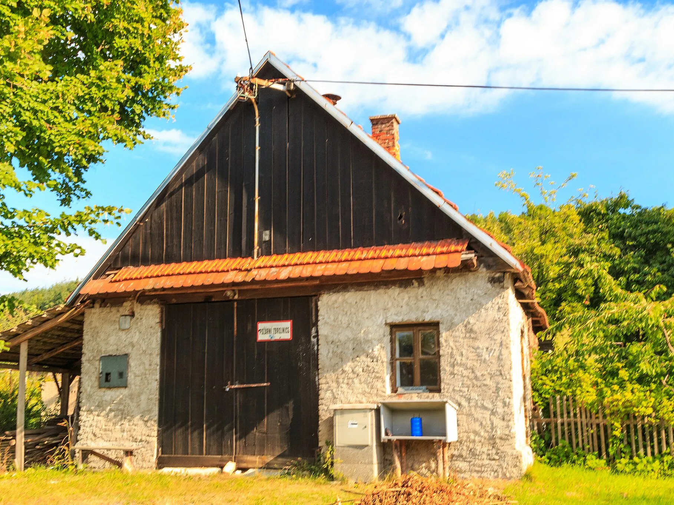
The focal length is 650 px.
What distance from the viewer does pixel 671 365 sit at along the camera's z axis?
11386 millimetres

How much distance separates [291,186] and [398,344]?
3.40 metres

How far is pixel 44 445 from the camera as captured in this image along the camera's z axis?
1450 cm

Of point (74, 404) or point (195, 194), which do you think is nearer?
point (195, 194)

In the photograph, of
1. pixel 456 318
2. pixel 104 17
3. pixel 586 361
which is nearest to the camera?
pixel 456 318

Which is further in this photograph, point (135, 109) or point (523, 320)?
point (135, 109)

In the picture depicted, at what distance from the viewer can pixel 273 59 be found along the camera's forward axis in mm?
12037

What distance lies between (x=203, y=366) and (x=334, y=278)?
2983 millimetres

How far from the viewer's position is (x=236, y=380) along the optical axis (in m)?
11.3

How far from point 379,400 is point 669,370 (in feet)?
17.5

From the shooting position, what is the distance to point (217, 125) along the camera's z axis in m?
12.5

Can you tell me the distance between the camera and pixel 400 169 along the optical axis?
34.8 feet

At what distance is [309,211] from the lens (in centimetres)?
1141

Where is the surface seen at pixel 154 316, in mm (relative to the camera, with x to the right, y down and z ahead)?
(-3371, 1186, 12063)

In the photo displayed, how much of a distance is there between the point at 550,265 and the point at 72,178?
44.5 feet

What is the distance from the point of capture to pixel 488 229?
28.8m

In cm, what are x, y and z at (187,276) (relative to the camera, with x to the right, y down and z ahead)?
(-265, 42, 1158)

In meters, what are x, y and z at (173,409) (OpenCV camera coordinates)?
(-2.92, 2.81, 11.63)

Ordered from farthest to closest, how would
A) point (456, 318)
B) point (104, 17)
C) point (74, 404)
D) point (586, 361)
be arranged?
1. point (74, 404)
2. point (104, 17)
3. point (586, 361)
4. point (456, 318)

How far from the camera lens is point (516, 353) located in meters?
10.4

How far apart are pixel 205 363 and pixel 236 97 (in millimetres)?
4920

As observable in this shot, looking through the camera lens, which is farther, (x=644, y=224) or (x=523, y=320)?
(x=644, y=224)

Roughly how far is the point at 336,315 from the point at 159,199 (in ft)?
14.6
